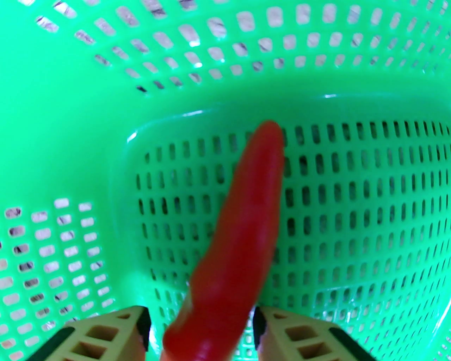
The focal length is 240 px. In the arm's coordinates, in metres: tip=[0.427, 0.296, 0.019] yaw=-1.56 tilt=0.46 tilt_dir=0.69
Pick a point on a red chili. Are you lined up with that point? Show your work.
Red chili: pixel (227, 280)
Spot straight below the gripper: (209, 300)
Offset right in the picture ≈ 0.010 m
Offset up in the picture ≈ 0.019 m
Picture right, in the arm's axes = (cos(yaw), sin(yaw)) = (cos(-1.56), sin(-1.56)) = (0.011, -1.000)
Picture up, in the arm's axes = (-sin(yaw), cos(yaw)) = (1.000, 0.011)
Move = offset right × picture right + offset up × picture up = 0.010 × (0.011, -1.000) + 0.019 × (1.000, 0.011) = (0.019, -0.010) m
Target = tip + move = (0.427, 0.296) + (0.019, -0.010) = (0.446, 0.286) m
Length of the move = √(0.019² + (-0.010)²) = 0.021 m
Lined up (within 0.02 m)? 0.021 ≥ 0.02, so no
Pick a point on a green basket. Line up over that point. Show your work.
Green basket: pixel (136, 103)
Spot straight below the gripper: (209, 300)
Offset right in the picture ≈ -0.030 m
Offset up in the picture ≈ 0.080 m
Picture right, in the arm's axes = (cos(yaw), sin(yaw)) = (cos(-1.56), sin(-1.56)) = (0.011, -1.000)
Picture up, in the arm's axes = (-sin(yaw), cos(yaw)) = (1.000, 0.011)
Move = offset right × picture right + offset up × picture up = -0.030 × (0.011, -1.000) + 0.080 × (1.000, 0.011) = (0.080, 0.031) m
Target = tip + move = (0.427, 0.296) + (0.080, 0.031) = (0.507, 0.327) m
Length of the move = √(0.080² + 0.031²) = 0.086 m
Lined up already (within 0.02 m)? 0.086 ≥ 0.02, so no
